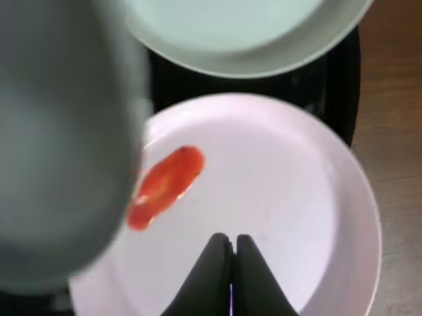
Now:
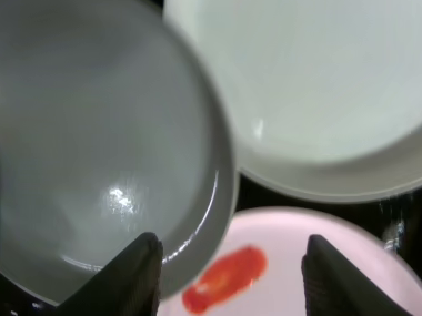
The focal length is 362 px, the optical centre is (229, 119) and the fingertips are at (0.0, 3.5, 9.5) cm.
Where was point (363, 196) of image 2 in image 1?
[281, 71]
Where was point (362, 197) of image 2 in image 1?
[281, 72]
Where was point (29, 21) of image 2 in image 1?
out of view
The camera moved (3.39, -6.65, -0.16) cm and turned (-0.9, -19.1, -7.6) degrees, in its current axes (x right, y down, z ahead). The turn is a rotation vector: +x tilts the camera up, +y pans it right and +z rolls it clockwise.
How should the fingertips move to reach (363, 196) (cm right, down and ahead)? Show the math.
Same point in image 1: (281, 71)
Lens distortion: small
Without the rotation = (281, 71) rotated by (0.9, 19.1, 7.6) degrees = (423, 76)
Disparity in y = 76 - 196 = -120 px
Pixels from centre = 76 - 119 = -43 px
Depth = (focal length * move down - pixels from centre * move ahead) / disparity = (362 * (-6.65) - (-43) * (-0.16)) / (-120) = (-2407.3 - 6.88) / (-120) = -2414.18 / (-120) = 20.1 cm
Right of the camera = (x - centre x) * depth / focal length = (363 - 229) * 20.1 / 362 = 7.4 cm
Down from the camera = (y - centre y) * depth / focal length = (196 - 119) * 20.1 / 362 = 4.3 cm
Offset = (right, down, depth) - fingertips = (7.4, 4.3, 20.1) - (0.0, 3.5, 9.5) = (7.4, 0.8, 10.6) cm
Between the fingers? no
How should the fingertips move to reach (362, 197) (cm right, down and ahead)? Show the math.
Same point in image 1: (281, 72)
Lens distortion: small
Without the rotation = (281, 72) rotated by (0.9, 19.1, 7.6) degrees = (423, 77)
Disparity in y = 77 - 197 = -120 px
Pixels from centre = 77 - 119 = -42 px
Depth = (focal length * move down - pixels from centre * move ahead) / disparity = (362 * (-6.65) - (-42) * (-0.16)) / (-120) = (-2407.3 - 6.72) / (-120) = -2414.02 / (-120) = 20.1 cm
Right of the camera = (x - centre x) * depth / focal length = (362 - 229) * 20.1 / 362 = 7.4 cm
Down from the camera = (y - centre y) * depth / focal length = (197 - 119) * 20.1 / 362 = 4.3 cm
Offset = (right, down, depth) - fingertips = (7.4, 4.3, 20.1) - (0.0, 3.5, 9.5) = (7.4, 0.8, 10.6) cm
Between the fingers? no
